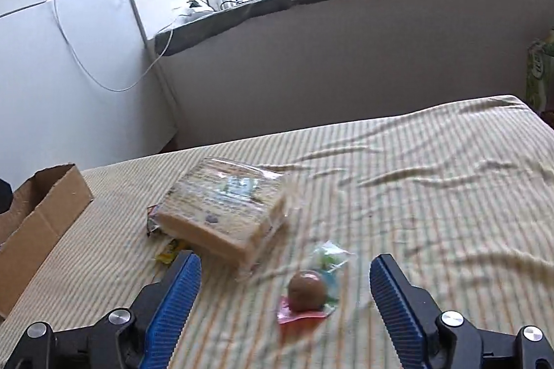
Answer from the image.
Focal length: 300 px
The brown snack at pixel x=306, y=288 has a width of 2.5 centimeters.
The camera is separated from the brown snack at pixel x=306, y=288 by 18.5 centimeters.
